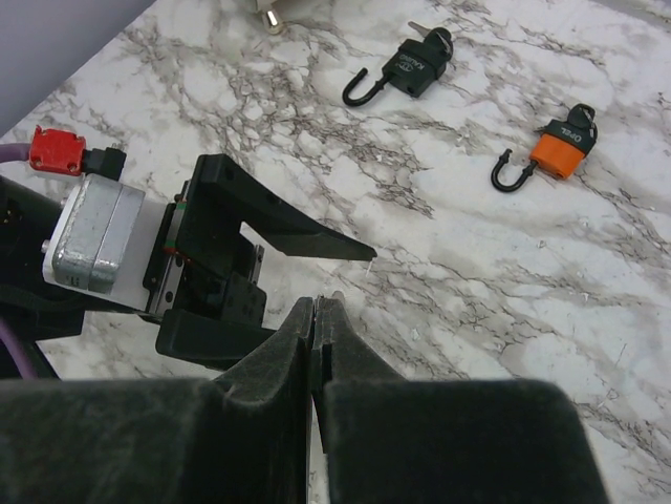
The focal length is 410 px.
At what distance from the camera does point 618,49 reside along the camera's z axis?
440 millimetres

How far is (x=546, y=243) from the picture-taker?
381 mm

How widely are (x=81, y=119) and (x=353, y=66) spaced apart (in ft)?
1.241

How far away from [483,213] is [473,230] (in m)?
0.021

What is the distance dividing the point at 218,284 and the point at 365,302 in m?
0.183

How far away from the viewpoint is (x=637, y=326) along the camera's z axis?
34.2 cm

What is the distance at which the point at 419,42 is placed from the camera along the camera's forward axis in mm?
458

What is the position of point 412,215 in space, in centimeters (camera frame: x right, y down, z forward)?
(7.6, -3.8, 41.6)

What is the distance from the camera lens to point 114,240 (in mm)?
165

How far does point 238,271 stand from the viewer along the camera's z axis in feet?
0.874

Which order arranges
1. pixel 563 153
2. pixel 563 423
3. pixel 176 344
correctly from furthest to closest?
pixel 563 153 → pixel 176 344 → pixel 563 423

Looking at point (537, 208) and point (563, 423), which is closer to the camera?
point (563, 423)

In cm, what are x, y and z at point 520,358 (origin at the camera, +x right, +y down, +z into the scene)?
(15.6, 8.9, 35.1)

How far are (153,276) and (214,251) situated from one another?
0.036m

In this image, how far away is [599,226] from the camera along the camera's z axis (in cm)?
37.7

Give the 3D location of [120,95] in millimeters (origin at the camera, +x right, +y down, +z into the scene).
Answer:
(-299, -218, 562)

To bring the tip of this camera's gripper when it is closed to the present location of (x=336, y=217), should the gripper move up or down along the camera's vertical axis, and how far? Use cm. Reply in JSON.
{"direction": "up", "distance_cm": 5.6}

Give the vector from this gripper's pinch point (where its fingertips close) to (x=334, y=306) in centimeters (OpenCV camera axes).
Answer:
(0.6, -0.2, -1.8)

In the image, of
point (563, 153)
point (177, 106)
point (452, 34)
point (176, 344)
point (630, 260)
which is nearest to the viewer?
point (176, 344)

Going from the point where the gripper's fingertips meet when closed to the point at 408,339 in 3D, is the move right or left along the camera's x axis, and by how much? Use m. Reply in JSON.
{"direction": "right", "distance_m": 0.071}

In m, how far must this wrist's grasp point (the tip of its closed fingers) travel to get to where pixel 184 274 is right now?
0.106

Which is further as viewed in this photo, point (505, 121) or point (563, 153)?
point (505, 121)

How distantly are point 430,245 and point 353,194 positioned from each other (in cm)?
9.7

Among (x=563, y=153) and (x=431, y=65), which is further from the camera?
(x=431, y=65)

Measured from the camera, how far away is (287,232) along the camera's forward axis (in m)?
0.265

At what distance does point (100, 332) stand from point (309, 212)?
0.258 meters

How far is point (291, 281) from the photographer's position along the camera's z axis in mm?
416
